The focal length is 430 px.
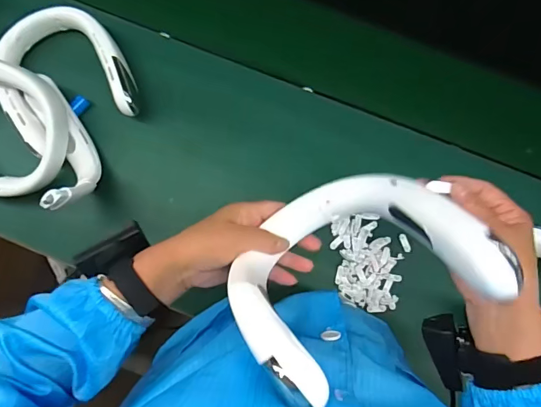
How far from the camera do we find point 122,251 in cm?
41.5

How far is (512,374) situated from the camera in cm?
35.8

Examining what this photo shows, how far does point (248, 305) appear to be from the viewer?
33.9 centimetres

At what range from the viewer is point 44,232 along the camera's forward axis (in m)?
0.672

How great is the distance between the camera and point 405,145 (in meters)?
0.667

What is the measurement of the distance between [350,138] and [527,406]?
0.444 metres

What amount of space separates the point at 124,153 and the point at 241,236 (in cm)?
35.9

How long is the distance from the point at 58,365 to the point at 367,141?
0.521 metres

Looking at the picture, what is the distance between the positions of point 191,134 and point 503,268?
512 mm

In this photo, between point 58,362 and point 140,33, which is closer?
point 58,362

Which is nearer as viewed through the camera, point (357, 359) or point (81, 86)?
point (357, 359)

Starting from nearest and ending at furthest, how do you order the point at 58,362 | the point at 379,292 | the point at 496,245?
the point at 496,245, the point at 58,362, the point at 379,292

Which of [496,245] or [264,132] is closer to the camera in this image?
[496,245]

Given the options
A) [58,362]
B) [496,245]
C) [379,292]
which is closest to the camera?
[496,245]

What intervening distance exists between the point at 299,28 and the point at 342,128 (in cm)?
24.0

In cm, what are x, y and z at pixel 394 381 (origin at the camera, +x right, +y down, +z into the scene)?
(10.7, 15.4, 36.3)

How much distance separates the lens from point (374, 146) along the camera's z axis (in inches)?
26.82

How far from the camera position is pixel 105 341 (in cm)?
36.3

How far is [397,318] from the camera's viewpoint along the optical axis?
0.646 metres

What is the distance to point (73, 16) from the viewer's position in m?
0.649

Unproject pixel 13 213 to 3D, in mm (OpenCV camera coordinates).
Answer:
(-396, 16, 655)

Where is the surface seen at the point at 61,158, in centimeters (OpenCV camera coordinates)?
(-31.1, -6.6, 63.9)

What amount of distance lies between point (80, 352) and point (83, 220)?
37.4cm
